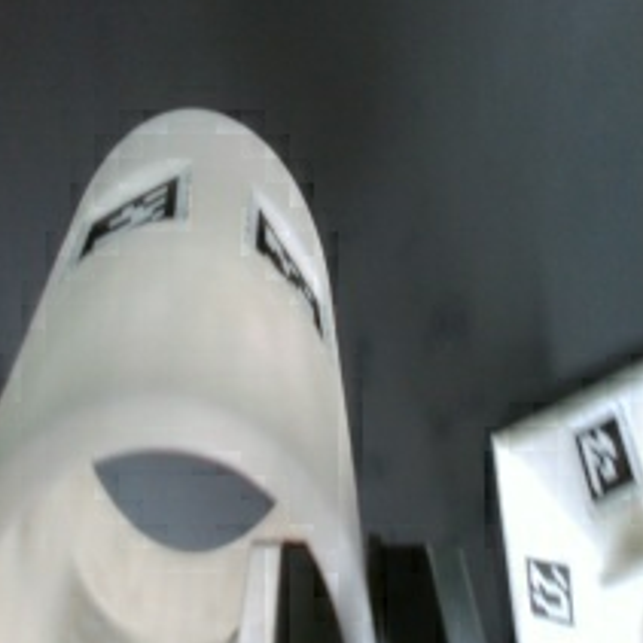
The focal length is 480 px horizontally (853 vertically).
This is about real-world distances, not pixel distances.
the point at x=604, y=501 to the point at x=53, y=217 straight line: 25.6 cm.
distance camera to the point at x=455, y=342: 22.9 cm.
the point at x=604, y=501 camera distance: 21.7 cm.
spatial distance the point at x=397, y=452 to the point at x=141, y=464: 12.4 cm.
